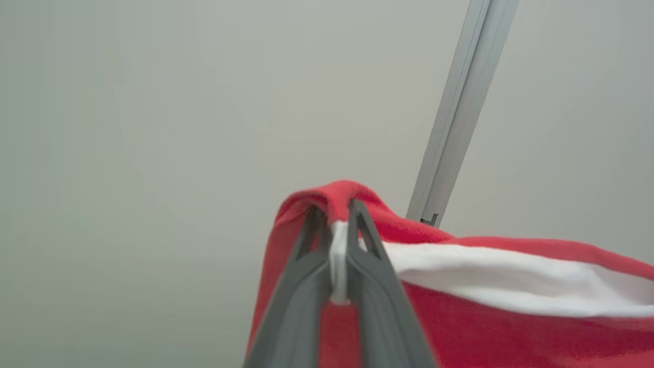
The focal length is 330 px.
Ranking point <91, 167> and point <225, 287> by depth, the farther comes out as point <225, 287>.
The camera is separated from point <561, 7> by 43.0 cm.
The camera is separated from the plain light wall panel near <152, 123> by 42.6 cm.
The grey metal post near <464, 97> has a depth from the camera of 45.7 cm.
